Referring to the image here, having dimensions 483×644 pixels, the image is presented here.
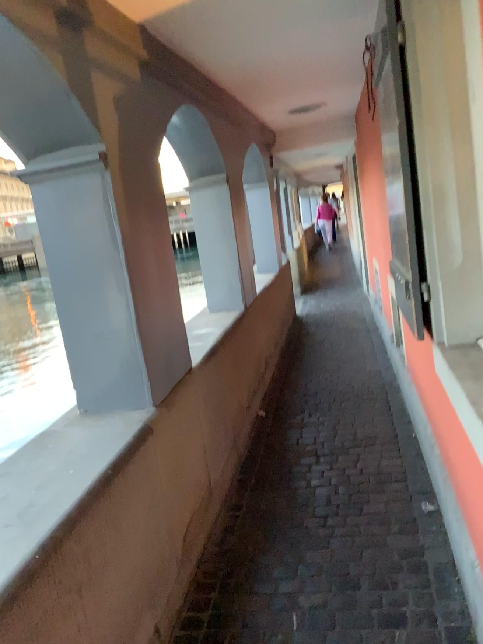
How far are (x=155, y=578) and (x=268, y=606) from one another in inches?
17.2

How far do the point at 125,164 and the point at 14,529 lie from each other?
52.6 inches

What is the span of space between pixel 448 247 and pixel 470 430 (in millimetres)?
668

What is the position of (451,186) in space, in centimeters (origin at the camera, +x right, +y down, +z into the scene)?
(70, -45, 196)

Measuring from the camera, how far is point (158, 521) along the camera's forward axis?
6.67 feet

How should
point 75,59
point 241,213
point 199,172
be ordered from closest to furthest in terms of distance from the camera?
point 75,59
point 199,172
point 241,213

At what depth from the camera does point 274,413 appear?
4.12 meters

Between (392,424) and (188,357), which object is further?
(392,424)

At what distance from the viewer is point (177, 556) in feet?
7.25

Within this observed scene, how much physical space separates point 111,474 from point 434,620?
114 centimetres

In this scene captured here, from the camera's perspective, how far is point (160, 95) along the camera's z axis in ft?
8.80

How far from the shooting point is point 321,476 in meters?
3.07

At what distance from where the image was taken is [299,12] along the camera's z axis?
249 cm

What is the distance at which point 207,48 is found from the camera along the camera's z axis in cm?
277

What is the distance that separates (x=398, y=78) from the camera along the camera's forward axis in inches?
80.2

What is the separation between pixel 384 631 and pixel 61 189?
73.3 inches

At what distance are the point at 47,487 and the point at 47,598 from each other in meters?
0.40

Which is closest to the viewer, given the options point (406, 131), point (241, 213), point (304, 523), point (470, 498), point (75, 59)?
point (470, 498)

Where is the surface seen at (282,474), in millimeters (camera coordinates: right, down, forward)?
(222, 821, 3182)

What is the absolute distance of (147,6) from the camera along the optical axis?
213cm

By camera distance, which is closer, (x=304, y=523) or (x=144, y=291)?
(x=144, y=291)

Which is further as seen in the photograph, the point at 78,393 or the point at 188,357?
the point at 188,357

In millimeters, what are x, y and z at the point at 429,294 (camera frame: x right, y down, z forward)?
(665, -98, 2086)
